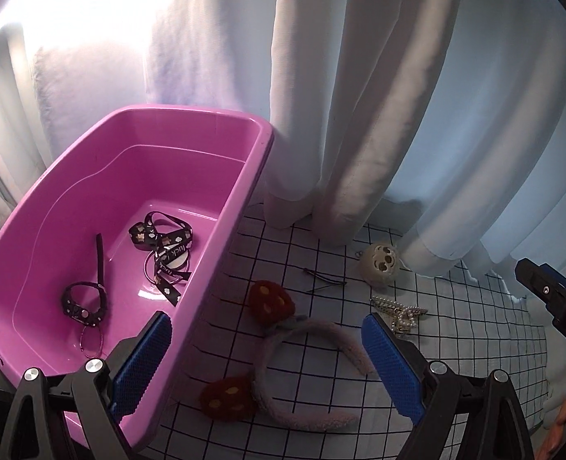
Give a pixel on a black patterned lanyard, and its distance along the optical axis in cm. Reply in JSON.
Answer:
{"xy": [169, 249], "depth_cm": 34.3}

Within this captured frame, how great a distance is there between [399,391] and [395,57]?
268mm

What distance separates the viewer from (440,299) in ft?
1.251

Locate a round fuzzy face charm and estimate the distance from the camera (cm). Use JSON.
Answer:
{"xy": [380, 264], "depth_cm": 36.4}

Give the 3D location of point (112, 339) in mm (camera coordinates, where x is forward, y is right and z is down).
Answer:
(265, -233, 148)

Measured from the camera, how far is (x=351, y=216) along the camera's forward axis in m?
0.354

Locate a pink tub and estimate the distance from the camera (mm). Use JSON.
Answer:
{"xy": [250, 162], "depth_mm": 227}

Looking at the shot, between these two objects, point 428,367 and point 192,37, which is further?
point 192,37

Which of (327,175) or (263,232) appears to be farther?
(263,232)

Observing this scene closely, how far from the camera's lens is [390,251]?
1.233 ft

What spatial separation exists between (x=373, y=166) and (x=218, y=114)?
7.86 inches

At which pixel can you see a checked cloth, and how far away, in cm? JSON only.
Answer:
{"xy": [322, 453], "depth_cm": 22.0}

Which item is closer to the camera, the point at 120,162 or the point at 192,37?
the point at 192,37

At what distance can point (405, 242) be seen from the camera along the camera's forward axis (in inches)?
15.78

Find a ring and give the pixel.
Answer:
(84,303)

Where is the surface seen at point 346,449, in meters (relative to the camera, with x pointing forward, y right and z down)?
(0.224, 0.088, 0.277)

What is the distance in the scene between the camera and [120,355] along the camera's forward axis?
6.7cm

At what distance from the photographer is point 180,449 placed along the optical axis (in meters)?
0.198

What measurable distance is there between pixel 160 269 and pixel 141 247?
0.065m

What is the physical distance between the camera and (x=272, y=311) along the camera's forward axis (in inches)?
11.86

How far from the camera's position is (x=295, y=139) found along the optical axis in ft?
0.952

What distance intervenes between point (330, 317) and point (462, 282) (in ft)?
1.011
